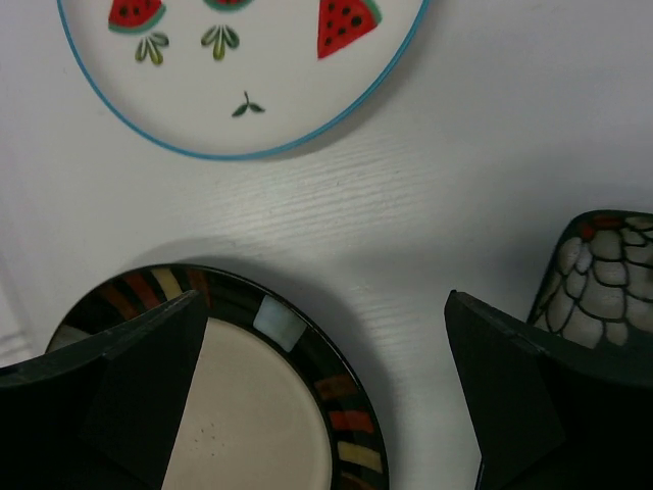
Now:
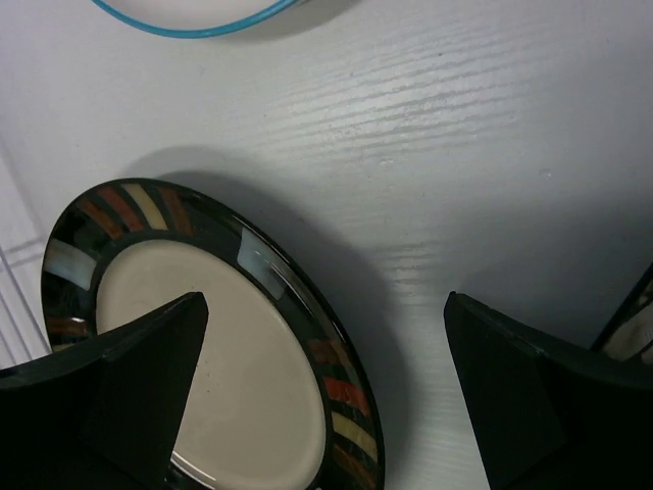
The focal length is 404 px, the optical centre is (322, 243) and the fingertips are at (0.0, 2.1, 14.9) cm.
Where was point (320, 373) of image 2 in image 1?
[326, 410]
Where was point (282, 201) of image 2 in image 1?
[285, 274]
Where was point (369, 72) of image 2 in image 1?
[350, 182]
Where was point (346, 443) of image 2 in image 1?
[352, 467]
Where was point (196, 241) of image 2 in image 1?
[213, 312]
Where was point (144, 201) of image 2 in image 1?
[168, 283]
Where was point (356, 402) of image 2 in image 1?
[361, 425]
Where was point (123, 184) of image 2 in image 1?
[151, 269]
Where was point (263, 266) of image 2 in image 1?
[278, 325]
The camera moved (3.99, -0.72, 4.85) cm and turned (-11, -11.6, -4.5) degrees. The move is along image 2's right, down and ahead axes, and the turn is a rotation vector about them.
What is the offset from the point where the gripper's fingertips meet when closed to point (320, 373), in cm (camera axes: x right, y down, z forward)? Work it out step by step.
In image 1: (326, 410)
Lens distortion: small
Corrected for the turn = (326, 410) rotated by (11, 11.6, 4.5) degrees = (397, 330)
Disparity in x = 397 − 320 = 77 px
Pixels from centre = 397 − 322 = 75 px
Depth = (focal length × move right − pixels from centre × move ahead) ÷ disparity = (404 × 3.99 − 75 × 4.85) ÷ 77 = (1611.96 − 363.75) ÷ 77 = 1248.21 ÷ 77 = 16.2 cm
Right of the camera = (x − centre x) × depth ÷ focal length = (320 − 322) × 16.2 ÷ 404 = -0.1 cm
Down from the camera = (y − centre y) × depth ÷ focal length = (373 − 243) × 16.2 ÷ 404 = 5.2 cm
Offset = (right, down, depth) − fingertips = (-0.1, 5.2, 16.2) − (0.0, 2.1, 14.9) = (-0.1, 3.1, 1.3) cm
Between the fingers? no
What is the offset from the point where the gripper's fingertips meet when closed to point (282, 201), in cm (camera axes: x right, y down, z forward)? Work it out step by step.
In image 1: (285, 274)
Lens distortion: small
Corrected for the turn = (285, 274) rotated by (11, 11.6, 4.5) degrees = (368, 196)
Disparity in x = 368 − 282 = 86 px
Pixels from centre = 368 − 322 = 46 px
Depth = (focal length × move right − pixels from centre × move ahead) ÷ disparity = (404 × 3.99 − 46 × 4.85) ÷ 86 = (1611.96 − 223.1) ÷ 86 = 1388.86 ÷ 86 = 16.1 cm
Right of the camera = (x − centre x) × depth ÷ focal length = (282 − 322) × 16.1 ÷ 404 = -1.6 cm
Down from the camera = (y − centre y) × depth ÷ focal length = (201 − 243) × 16.1 ÷ 404 = -1.7 cm
Offset = (right, down, depth) − fingertips = (-1.6, -1.7, 16.1) − (0.0, 2.1, 14.9) = (-1.6, -3.8, 1.2) cm
Between the fingers? no
